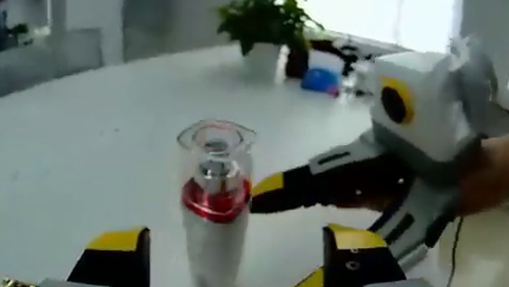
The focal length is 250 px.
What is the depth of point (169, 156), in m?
0.412
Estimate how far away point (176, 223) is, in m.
0.282
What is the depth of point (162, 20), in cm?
284.0
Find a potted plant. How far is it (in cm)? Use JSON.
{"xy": [264, 27], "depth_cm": 80.7}
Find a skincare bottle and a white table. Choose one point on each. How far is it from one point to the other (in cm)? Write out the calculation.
Skincare bottle: pixel (213, 216), depth ≈ 14.1 cm
White table: pixel (40, 175), depth ≈ 32.1 cm
Difference in the image plane ≈ 30.6 cm
Depth difference = 32.1 − 14.1 = 18.0 cm
Straight-line distance = √(difference in the image plane² + depth difference²) = √(30.6² + 18.0²) = 35.5 cm
